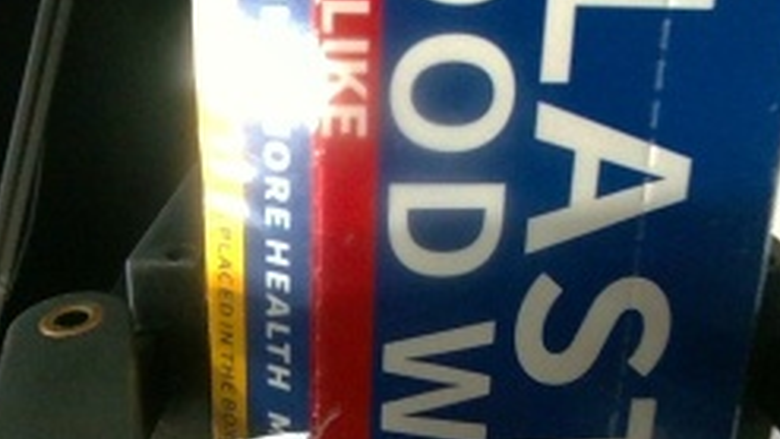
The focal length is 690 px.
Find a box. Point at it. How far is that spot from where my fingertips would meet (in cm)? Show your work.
Where the fingertips would meet: pixel (419, 206), depth ≈ 11.2 cm
Box: pixel (503, 168), depth ≈ 6.4 cm
Ahead = object depth - fingertip depth = 6.4 - 11.2 = -4.8 cm
Right of the fingertips ≈ 0.4 cm
Down from the fingertips ≈ -0.6 cm
Total distance = sqrt(ahead^2 + right^2 + down^2) = sqrt((-4.8)^2 + 0.4^2 + (-0.6)^2) = 4.9 cm
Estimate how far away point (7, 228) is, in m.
1.038
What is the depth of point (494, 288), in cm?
6.7
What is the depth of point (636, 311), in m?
0.069
